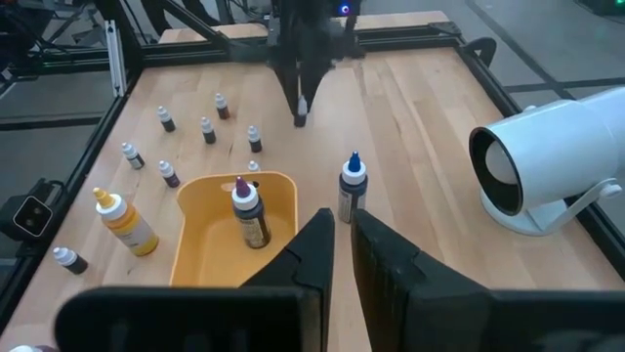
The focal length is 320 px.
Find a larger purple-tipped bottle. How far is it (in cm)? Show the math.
Pixel: (248, 206)
Edge pixels: (237, 217), (262, 207)
Size in pixels = √((262 - 237)² + (217 - 207)²) = 27 px
True size ≈ 3.1 cm
Distance from the camera = focal length × true size / size in pixels = 320 × 3.1 / 27 = 36.7 cm
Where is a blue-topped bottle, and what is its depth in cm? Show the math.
Pixel: (353, 177)
Edge pixels: (339, 186), (366, 187)
Size in pixels = √((366 - 339)² + (187 - 186)²) = 27 px
True size ≈ 3.3 cm
Distance from the camera = focal length × true size / size in pixels = 320 × 3.3 / 27 = 39.1 cm
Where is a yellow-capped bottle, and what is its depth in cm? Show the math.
Pixel: (122, 219)
Edge pixels: (112, 231), (134, 208)
Size in pixels = √((134 - 112)² + (231 - 208)²) = 32 px
True size ≈ 3.4 cm
Distance from the camera = focal length × true size / size in pixels = 320 × 3.4 / 32 = 34.0 cm
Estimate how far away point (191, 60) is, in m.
0.720
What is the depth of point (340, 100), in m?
0.613
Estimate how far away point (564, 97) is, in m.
1.992
